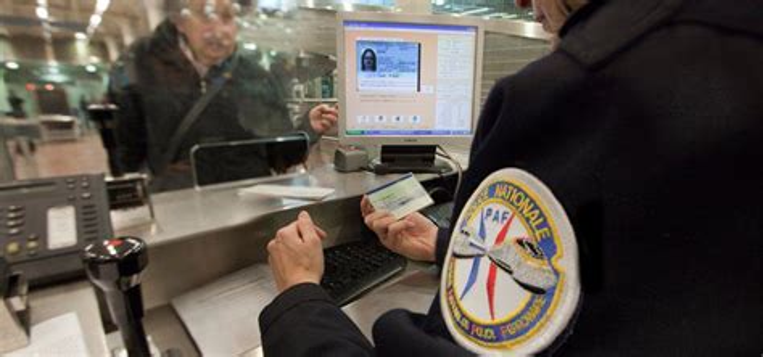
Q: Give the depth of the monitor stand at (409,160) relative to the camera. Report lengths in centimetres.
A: 139.3
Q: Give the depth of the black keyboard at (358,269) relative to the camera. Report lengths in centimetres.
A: 94.7
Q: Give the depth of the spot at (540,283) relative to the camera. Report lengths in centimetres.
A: 51.9
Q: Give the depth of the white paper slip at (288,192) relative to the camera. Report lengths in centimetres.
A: 108.4
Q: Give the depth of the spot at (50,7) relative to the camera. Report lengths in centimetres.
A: 175.1
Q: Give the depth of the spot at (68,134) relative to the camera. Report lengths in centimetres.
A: 189.7
